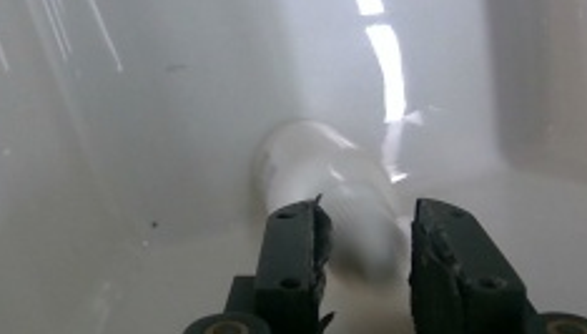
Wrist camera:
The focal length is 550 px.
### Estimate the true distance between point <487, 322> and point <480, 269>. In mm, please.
8 millimetres

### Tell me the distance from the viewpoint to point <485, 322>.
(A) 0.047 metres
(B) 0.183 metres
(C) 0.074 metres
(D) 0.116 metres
C

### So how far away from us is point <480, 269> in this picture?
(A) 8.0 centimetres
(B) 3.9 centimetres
A

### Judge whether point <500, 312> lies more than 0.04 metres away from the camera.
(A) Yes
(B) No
A

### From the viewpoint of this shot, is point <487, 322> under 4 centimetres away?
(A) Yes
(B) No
B

